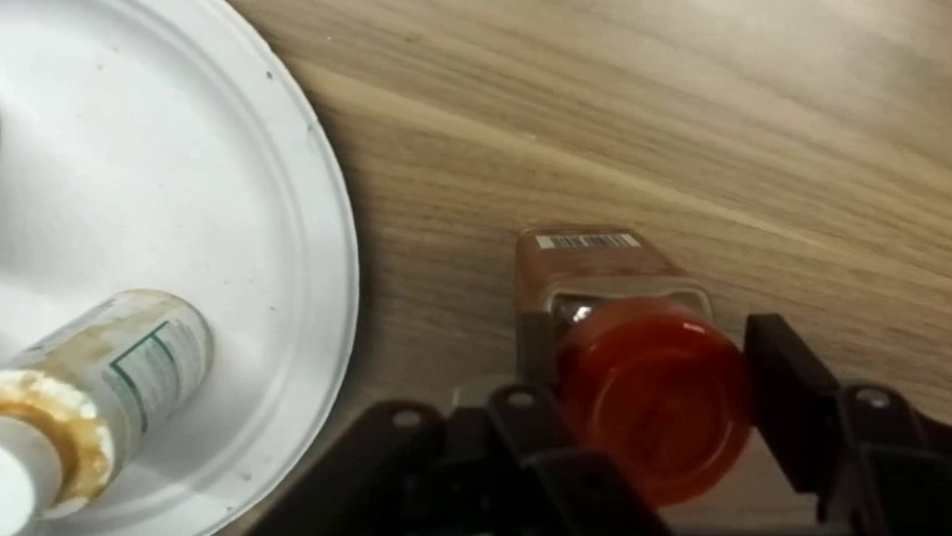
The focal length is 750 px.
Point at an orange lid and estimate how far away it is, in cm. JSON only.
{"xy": [650, 367], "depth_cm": 15.5}
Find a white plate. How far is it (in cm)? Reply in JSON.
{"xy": [163, 182], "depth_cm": 24.8}
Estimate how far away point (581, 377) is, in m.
0.158
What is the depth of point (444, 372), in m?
0.268
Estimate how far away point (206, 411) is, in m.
0.262
